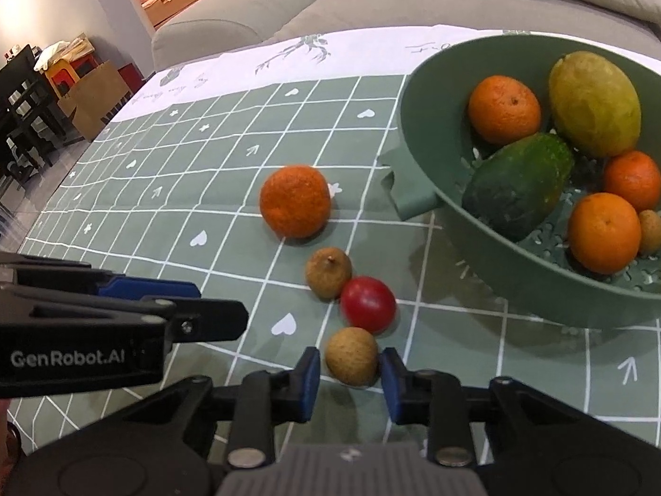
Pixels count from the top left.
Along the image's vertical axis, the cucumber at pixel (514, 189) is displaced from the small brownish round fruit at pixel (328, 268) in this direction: up.
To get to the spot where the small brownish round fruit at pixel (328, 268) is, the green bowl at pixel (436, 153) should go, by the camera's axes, 5.8 cm left, 6.2 cm down and 0.4 cm forward.
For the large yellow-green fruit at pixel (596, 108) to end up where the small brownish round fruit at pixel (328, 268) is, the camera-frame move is 14.8 cm left, 8.9 cm down and 3.9 cm forward.
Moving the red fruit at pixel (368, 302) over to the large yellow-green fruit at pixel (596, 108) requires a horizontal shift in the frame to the right.
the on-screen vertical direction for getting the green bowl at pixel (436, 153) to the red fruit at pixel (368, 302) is down
